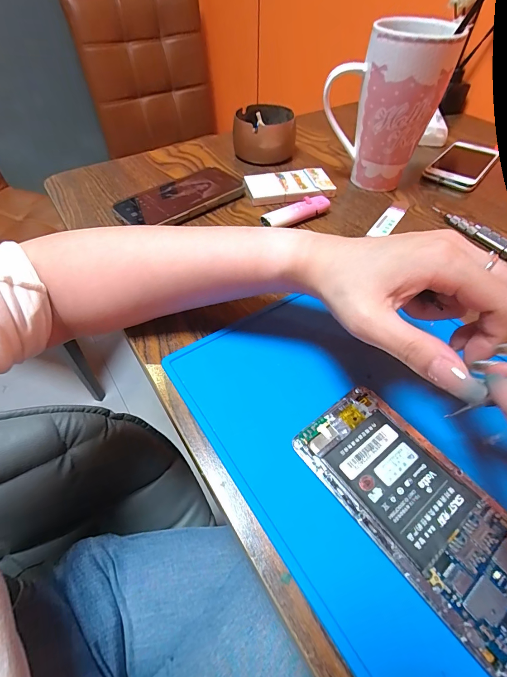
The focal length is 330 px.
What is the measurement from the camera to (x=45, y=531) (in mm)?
445

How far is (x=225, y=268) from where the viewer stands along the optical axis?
0.735 feet

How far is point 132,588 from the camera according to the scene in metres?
0.345

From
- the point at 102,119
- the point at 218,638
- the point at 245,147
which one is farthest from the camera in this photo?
the point at 102,119

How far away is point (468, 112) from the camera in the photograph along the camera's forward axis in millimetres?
609

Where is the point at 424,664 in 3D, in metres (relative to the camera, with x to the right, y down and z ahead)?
(0.078, 0.149, 0.153)

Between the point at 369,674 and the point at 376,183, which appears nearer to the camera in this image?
the point at 369,674

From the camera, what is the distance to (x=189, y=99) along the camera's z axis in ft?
4.022

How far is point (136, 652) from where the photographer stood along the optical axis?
31.9 cm

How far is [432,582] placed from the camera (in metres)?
0.169

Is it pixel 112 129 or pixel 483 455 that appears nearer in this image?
pixel 483 455

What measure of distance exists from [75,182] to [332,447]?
1.502 feet

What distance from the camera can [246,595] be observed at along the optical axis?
0.943 feet

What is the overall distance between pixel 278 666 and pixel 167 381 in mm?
229

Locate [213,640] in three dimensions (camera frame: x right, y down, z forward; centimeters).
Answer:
(-3.3, 25.0, 27.7)

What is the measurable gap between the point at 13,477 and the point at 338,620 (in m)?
0.413

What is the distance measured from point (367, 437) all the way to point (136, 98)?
1351 millimetres

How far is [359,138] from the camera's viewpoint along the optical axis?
1.305 ft

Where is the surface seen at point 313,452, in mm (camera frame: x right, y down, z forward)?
(37, 71, 209)

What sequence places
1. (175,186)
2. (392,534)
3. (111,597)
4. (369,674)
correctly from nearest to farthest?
(369,674) → (392,534) → (111,597) → (175,186)

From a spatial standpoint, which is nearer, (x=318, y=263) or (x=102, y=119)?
(x=318, y=263)

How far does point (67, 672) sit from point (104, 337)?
107.8 centimetres

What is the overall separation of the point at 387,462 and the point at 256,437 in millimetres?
83
